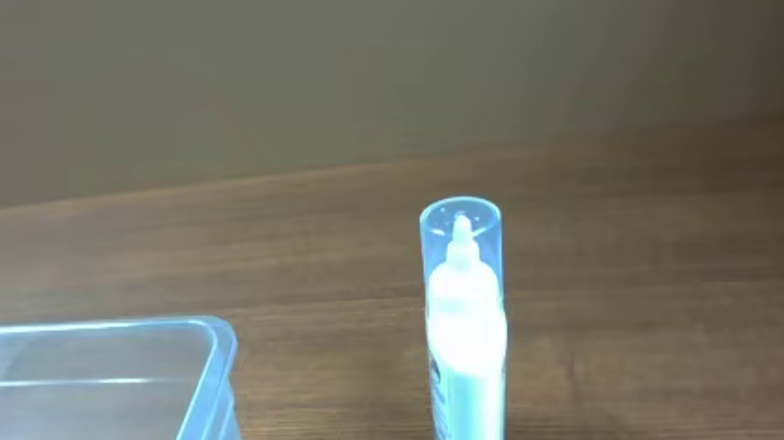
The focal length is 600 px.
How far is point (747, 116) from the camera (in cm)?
55.1
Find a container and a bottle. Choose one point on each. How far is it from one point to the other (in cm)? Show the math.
Container: pixel (103, 396), depth ≈ 29.8 cm
Bottle: pixel (461, 349), depth ≈ 21.7 cm
Gap across the image ≈ 16.4 cm
Depth gap = 29.8 − 21.7 = 8.1 cm
Distance = √(gap across the image² + depth gap²) = √(16.4² + 8.1²) = 18.3 cm
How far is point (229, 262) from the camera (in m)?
0.492
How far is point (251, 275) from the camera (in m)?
0.470
